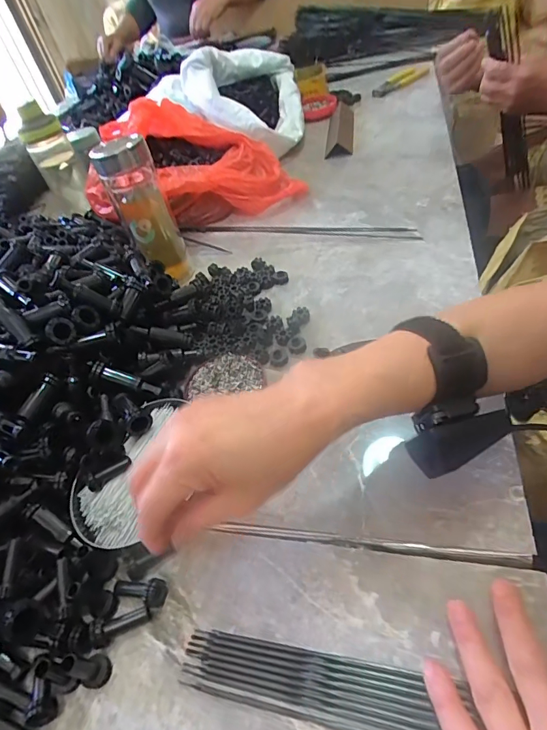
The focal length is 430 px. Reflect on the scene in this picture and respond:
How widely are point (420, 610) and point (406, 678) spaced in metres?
0.038

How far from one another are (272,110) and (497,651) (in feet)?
3.176

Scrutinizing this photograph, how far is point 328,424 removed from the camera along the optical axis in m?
0.253

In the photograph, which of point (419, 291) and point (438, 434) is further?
point (419, 291)

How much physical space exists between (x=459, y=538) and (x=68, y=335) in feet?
1.187

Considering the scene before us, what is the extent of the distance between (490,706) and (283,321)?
0.351 metres

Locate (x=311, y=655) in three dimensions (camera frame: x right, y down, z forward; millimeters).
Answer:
(23, 181, 267)

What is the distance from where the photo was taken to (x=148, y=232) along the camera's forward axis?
526 mm

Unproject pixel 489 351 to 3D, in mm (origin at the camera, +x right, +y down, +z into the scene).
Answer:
(141, -9, 279)

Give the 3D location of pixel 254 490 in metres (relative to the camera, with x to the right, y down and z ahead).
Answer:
(-0.011, 0.072, 0.245)

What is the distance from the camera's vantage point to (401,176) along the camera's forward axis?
0.680 meters

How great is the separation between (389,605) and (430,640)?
2.9cm

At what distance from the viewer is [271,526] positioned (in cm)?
33.1

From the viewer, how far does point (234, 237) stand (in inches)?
24.29

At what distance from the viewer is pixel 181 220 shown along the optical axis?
2.161ft

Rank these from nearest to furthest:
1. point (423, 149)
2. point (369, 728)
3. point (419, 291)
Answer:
point (369, 728) < point (419, 291) < point (423, 149)

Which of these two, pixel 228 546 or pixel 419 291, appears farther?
pixel 419 291

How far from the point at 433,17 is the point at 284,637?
1.273 m

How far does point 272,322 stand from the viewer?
47.8cm

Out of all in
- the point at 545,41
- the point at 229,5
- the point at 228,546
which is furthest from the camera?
the point at 545,41

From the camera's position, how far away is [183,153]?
749 mm

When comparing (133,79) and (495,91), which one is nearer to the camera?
(495,91)

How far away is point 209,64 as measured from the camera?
0.813 meters
